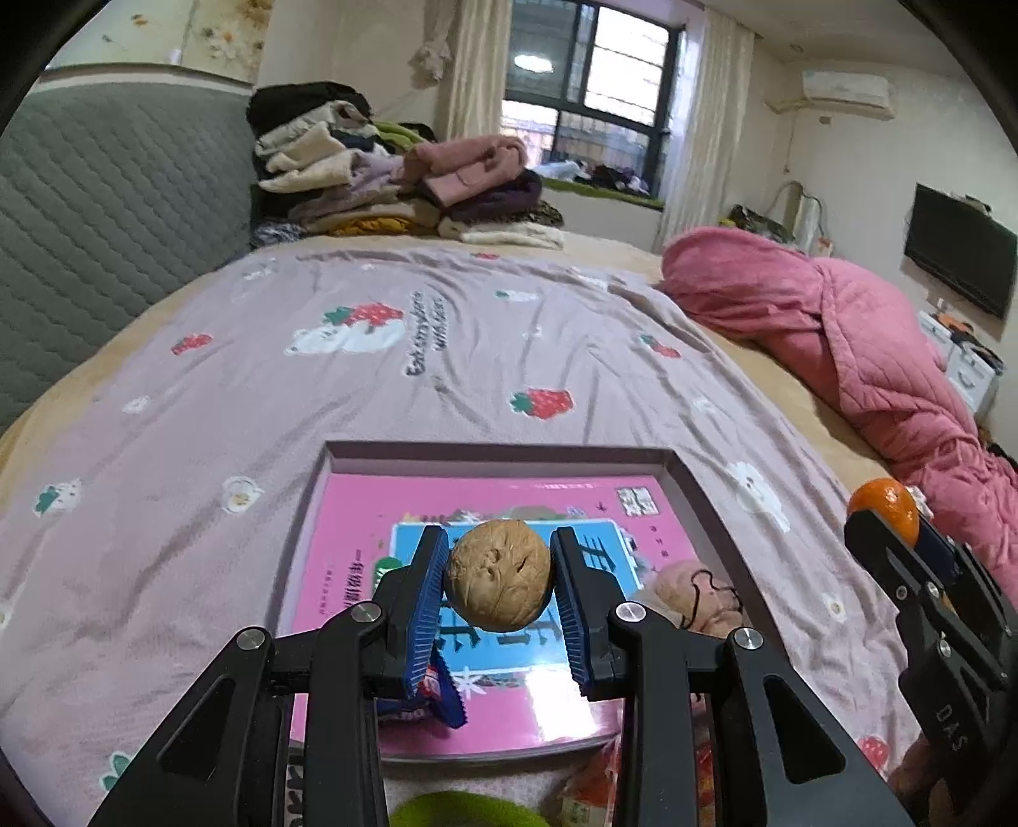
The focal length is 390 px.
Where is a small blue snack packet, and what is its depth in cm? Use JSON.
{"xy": [436, 699], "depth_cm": 15.5}
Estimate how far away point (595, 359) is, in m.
0.51
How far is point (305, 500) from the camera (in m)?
0.24
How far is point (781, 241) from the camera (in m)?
2.24
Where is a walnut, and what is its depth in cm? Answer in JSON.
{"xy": [500, 563], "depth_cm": 10.1}
